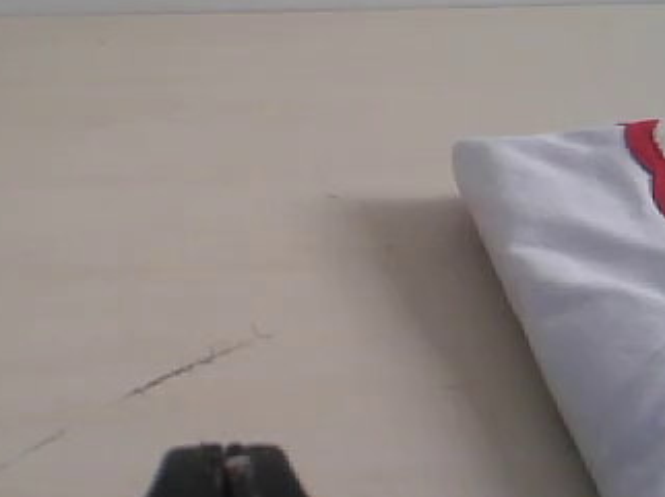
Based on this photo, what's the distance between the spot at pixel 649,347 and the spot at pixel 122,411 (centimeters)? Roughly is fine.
18 centimetres

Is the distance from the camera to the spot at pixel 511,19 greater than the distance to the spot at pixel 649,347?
yes

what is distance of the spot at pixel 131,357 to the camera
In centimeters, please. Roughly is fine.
39 centimetres

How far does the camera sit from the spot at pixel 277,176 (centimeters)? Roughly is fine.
50 centimetres

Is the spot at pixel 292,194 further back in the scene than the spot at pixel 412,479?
yes

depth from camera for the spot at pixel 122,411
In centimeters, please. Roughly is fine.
36 centimetres

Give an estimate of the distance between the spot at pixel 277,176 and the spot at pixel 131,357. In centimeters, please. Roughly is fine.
15 centimetres

